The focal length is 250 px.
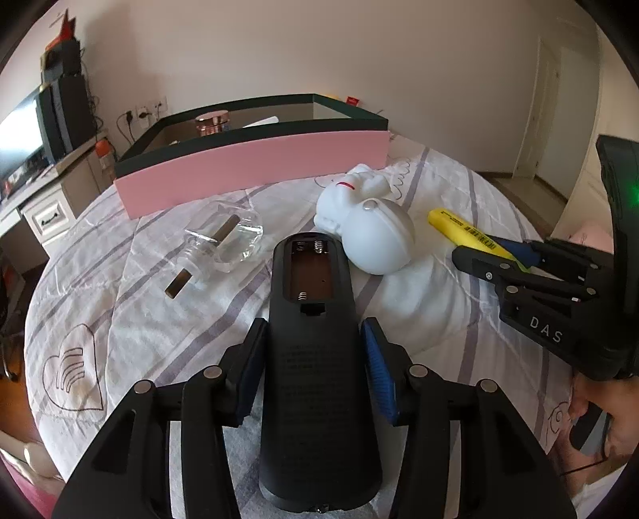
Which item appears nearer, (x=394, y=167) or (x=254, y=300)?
(x=254, y=300)

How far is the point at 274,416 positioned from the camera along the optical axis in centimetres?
7.6

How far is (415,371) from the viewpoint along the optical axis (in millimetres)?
72

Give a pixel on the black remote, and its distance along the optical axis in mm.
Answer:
(316, 359), 93 mm

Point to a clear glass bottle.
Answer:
(220, 244)

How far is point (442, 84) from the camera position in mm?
1241

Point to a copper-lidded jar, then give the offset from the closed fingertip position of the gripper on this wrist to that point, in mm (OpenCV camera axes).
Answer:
(213, 123), offset (-124, -208, 122)

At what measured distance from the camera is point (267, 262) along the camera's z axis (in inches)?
5.83

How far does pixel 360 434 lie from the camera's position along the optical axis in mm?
71

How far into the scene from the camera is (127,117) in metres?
0.803

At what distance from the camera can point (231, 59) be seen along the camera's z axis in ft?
2.761

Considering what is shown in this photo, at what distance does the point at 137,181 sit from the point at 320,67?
130.2 cm

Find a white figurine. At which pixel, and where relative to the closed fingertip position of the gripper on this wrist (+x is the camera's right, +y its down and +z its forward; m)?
(368, 228), offset (0.027, -0.052, -0.011)

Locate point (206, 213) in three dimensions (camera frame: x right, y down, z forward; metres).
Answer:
(-0.088, -0.041, 0.188)

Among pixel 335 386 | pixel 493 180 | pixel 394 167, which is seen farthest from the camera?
pixel 493 180

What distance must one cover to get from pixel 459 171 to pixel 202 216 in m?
0.304

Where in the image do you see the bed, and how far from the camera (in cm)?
(120,319), 11.1 cm

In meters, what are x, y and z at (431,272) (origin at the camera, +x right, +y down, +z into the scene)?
(0.074, 0.006, 0.143)

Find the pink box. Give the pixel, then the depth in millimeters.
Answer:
(256, 172), 212 millimeters

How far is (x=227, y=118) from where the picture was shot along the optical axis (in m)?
0.263

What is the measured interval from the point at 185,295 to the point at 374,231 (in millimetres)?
110

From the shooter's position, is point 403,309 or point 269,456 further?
point 403,309

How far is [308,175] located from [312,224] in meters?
0.081
